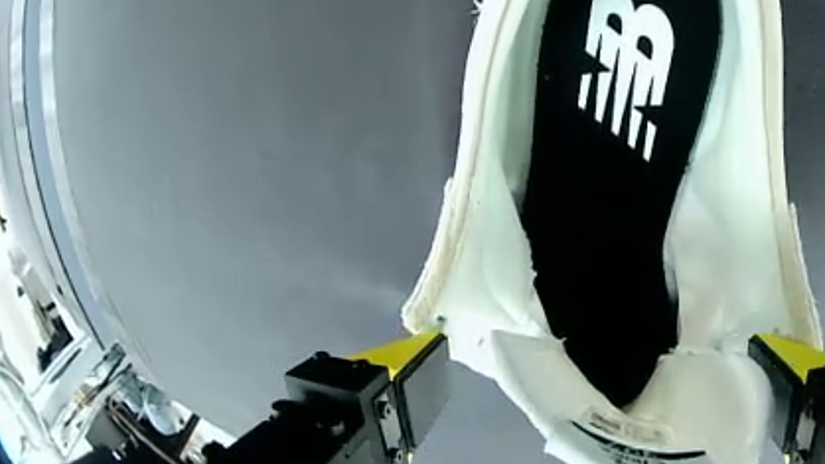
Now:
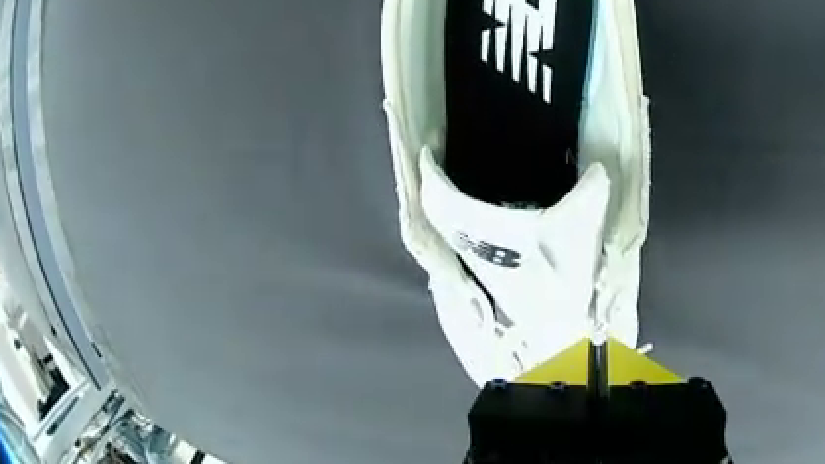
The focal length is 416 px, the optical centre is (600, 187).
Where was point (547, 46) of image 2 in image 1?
[656, 101]
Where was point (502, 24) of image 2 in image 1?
[606, 69]
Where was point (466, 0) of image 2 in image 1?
[565, 34]
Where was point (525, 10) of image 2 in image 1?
[635, 58]
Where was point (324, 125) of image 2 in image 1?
[374, 138]
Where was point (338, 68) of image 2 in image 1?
[393, 77]
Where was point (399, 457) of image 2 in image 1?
[422, 454]
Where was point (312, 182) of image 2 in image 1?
[357, 196]
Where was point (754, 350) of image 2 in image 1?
hidden
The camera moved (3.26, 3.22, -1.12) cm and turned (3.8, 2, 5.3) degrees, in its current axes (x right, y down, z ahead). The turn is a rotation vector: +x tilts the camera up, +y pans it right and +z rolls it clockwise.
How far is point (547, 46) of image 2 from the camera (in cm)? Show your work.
Same point in image 1: (656, 101)
Lens distortion: small
Corrected for the turn = (656, 101) rotated by (-3.8, -2, -5.3) degrees = (634, 126)
Disparity in x = 634 - 547 = 87 px
Pixels from centre = 634 - 600 = 34 px
Depth = (focal length * move right - pixels from centre * move ahead) / disparity = (416 * 3.26 - 34 * (-1.12)) / 87 = (1356.16 - (-38.08)) / 87 = 1394.24 / 87 = 16.0 cm
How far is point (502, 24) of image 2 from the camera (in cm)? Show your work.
Same point in image 1: (606, 69)
Lens distortion: too large to triangulate
Depth by eye ≈ 14.9 cm
